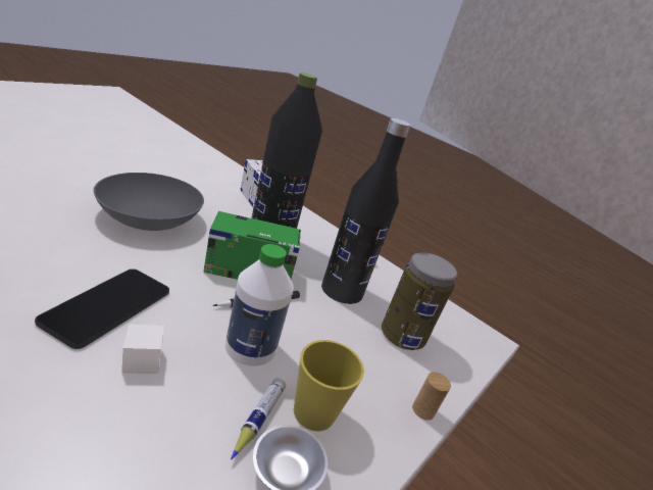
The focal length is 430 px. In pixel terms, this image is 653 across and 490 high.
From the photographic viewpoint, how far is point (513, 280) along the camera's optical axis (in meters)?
2.441

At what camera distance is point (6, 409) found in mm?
426

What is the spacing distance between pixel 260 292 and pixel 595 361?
1981mm

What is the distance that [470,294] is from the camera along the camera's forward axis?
7.128 feet

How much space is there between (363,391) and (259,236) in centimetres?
27.9

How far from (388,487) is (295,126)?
1.697ft

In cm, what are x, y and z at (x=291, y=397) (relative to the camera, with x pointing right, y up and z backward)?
(-4.3, -18.6, -52.9)

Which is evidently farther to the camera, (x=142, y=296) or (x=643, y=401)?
(x=643, y=401)

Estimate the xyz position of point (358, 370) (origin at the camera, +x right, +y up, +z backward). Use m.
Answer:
(0.036, -0.141, -0.491)

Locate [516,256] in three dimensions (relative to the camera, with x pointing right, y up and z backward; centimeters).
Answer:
(120.3, -7.4, -274.3)

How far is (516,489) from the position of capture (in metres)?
1.258

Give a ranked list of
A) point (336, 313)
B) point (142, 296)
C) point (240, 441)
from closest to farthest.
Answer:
point (240, 441) < point (142, 296) < point (336, 313)

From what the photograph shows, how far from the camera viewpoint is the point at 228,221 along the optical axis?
0.694 m

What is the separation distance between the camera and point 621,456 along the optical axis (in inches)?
58.30

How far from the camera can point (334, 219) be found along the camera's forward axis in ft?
8.211

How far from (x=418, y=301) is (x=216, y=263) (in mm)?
318

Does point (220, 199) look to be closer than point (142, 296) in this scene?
No

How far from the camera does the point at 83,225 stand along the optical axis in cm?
72.3

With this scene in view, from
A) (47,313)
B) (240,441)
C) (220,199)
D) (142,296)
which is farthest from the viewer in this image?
(220,199)

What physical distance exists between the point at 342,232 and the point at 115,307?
339mm

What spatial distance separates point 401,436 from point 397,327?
0.547ft

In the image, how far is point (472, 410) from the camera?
1.483 m
